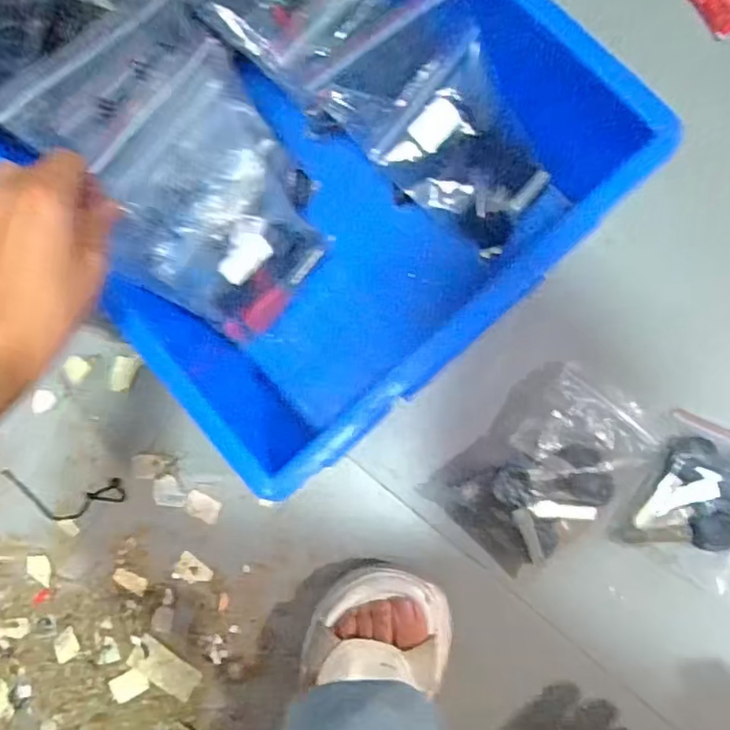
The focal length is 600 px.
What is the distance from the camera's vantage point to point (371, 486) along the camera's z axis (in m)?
0.466

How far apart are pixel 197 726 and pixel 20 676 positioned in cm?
15.5

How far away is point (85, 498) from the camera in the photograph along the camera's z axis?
49.8cm

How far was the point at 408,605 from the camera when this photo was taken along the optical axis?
41.2 centimetres

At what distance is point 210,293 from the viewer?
40.6cm

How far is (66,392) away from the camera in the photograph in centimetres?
51.1

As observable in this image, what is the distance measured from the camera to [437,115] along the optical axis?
1.273ft

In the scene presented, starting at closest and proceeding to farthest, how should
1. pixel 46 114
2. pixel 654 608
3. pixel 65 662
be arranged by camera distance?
1. pixel 46 114
2. pixel 654 608
3. pixel 65 662

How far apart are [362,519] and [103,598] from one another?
0.740 ft

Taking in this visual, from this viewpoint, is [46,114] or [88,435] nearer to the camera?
[46,114]

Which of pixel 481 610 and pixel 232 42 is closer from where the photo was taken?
pixel 232 42

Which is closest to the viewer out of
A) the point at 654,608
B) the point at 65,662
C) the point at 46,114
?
the point at 46,114

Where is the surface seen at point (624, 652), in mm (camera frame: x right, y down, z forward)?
(187, 207, 428)

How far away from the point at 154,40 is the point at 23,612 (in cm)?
44.7

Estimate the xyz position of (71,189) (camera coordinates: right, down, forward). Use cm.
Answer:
(-14.1, -8.4, 29.0)

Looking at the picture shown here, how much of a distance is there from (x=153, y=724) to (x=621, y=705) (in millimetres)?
360

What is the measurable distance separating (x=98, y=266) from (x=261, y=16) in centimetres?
20.4

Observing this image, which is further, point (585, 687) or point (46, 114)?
point (585, 687)

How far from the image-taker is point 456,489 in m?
0.444

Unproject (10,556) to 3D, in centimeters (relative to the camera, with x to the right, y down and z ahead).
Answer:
(-29.8, 16.1, 50.5)

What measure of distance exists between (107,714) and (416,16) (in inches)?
22.16

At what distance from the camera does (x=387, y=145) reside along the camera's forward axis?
38.9cm

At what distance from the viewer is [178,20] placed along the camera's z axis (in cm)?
36.9
